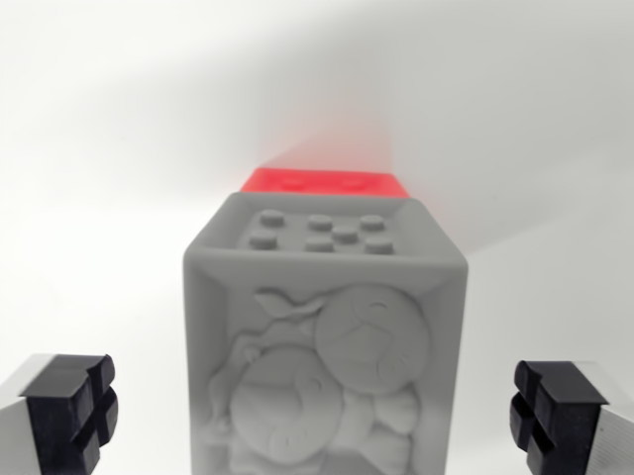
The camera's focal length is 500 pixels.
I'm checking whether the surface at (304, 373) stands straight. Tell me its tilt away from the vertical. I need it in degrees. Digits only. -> 87
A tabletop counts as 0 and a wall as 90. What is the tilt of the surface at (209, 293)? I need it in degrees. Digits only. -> 20
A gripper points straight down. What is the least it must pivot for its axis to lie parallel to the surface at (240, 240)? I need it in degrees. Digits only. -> 2
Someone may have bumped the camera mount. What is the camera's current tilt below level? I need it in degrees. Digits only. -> 74
